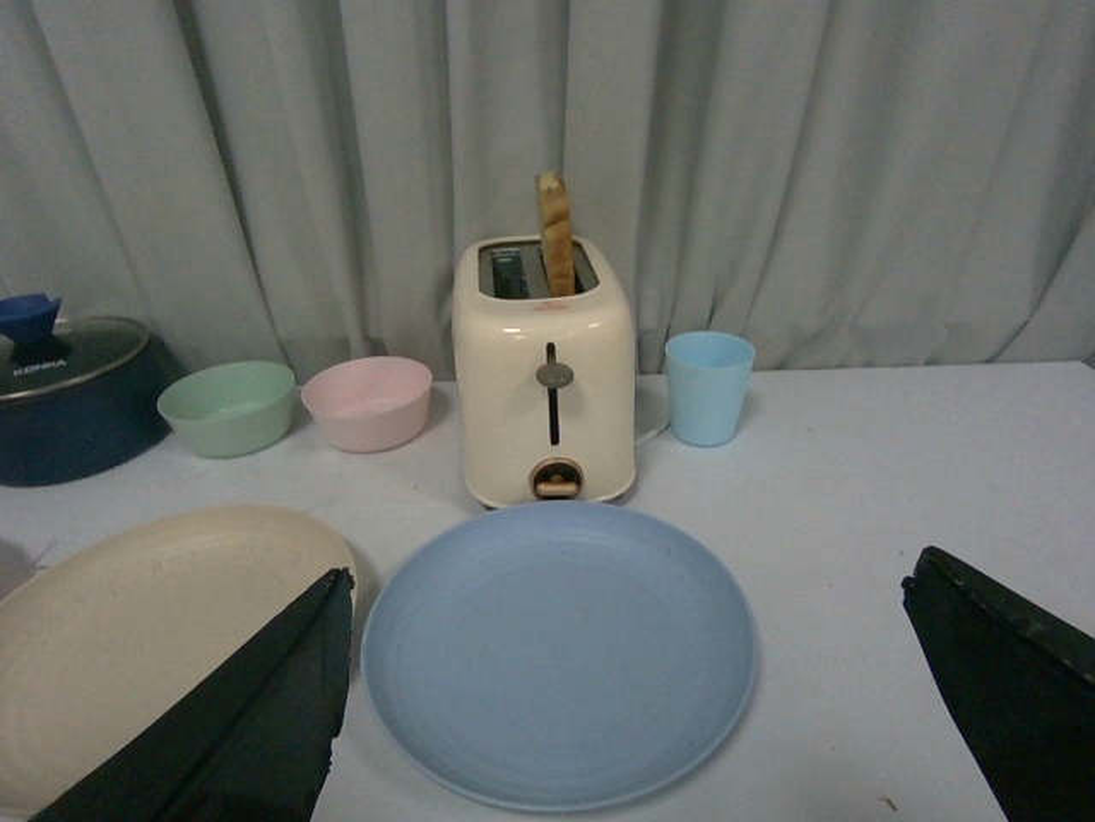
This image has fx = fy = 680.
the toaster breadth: 12.3 centimetres
